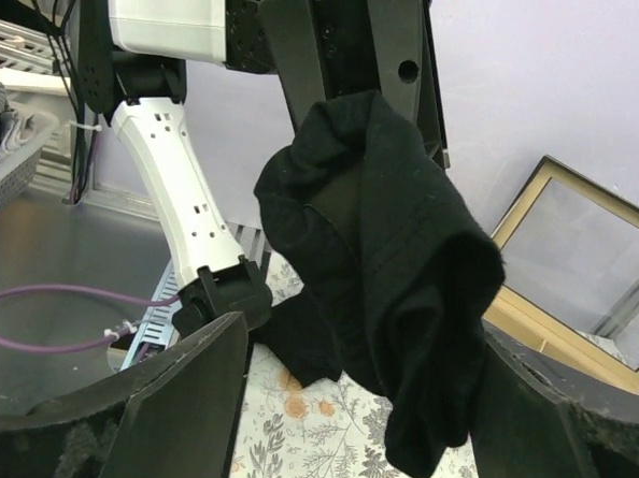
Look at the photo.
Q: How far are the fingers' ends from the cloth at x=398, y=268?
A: I'd put it at 4.4 cm.
